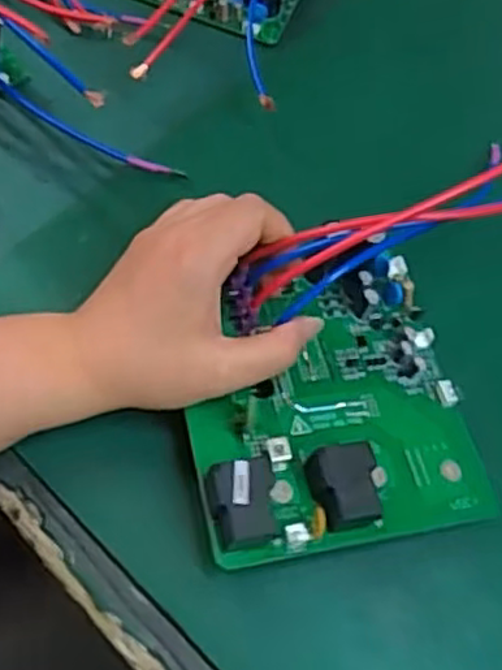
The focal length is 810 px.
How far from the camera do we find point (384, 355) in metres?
0.435

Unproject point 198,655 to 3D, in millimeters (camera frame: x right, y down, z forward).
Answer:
(-23, 130, 370)

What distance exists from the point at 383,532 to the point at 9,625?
59.9 centimetres

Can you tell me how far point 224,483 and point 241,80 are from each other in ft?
0.953

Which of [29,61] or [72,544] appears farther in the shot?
[29,61]

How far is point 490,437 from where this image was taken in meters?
0.438

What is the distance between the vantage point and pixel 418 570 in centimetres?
39.5

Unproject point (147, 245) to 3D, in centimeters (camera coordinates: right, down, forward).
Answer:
(-5.1, -4.5, 39.3)

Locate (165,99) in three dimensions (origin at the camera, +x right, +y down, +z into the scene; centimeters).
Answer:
(-5.7, -15.7, 52.1)

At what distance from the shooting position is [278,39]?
563mm

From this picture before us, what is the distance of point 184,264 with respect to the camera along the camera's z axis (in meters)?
0.372

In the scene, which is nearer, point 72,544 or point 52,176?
point 72,544

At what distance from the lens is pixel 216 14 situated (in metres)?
0.556

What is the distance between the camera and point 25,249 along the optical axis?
45.3 cm

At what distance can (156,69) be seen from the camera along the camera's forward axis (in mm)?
535

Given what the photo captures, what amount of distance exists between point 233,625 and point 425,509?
102 mm

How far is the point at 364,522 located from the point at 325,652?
55mm

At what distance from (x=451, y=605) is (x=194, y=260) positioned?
19.0 centimetres

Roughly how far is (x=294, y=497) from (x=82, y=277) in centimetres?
16.3

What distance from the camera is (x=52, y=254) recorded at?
1.475ft
